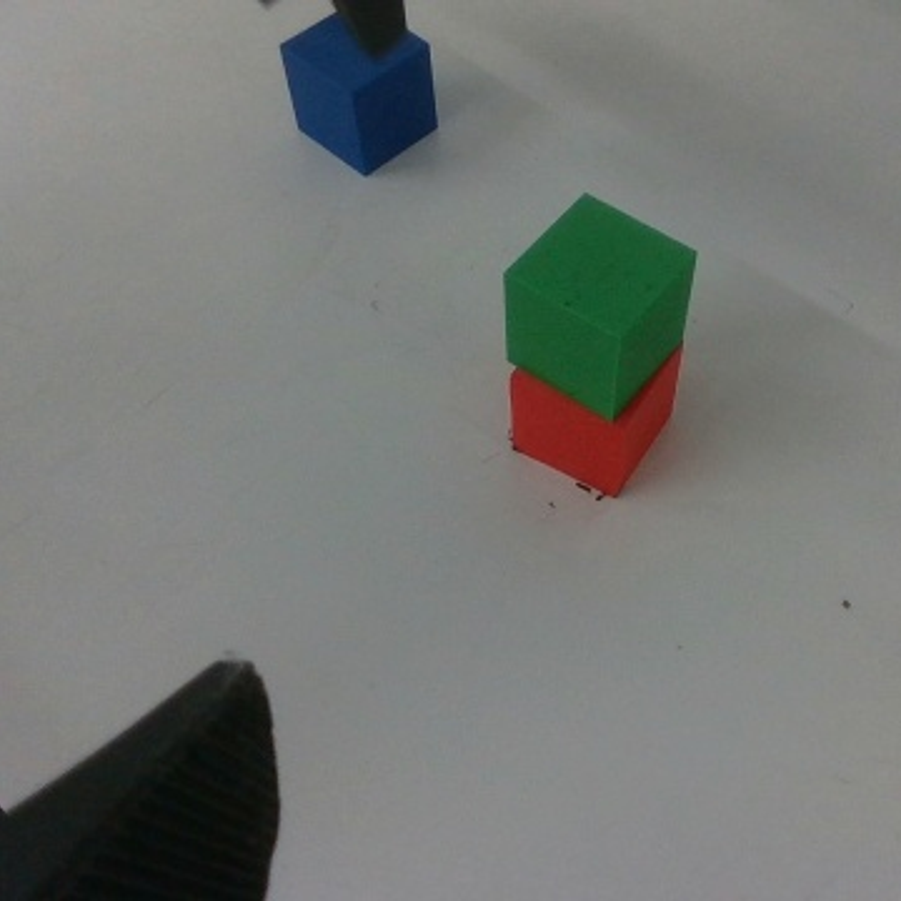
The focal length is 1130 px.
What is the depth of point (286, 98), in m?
0.59
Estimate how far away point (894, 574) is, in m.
0.45
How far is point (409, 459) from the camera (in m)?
0.47
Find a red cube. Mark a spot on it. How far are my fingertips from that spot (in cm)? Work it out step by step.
Where the fingertips would meet: pixel (621, 749), depth ~ 11.9 cm
Red cube: pixel (596, 429), depth ~ 43.4 cm
Ahead = object depth - fingertip depth = 43.4 - 11.9 = 31.5 cm
Right of the fingertips ~ 0.8 cm
Down from the fingertips ~ -3.9 cm
Straight-line distance = sqrt(ahead**2 + right**2 + down**2) = sqrt(31.5**2 + 0.8**2 + (-3.9)**2) = 31.8 cm
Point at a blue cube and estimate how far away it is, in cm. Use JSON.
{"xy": [359, 91], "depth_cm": 51.5}
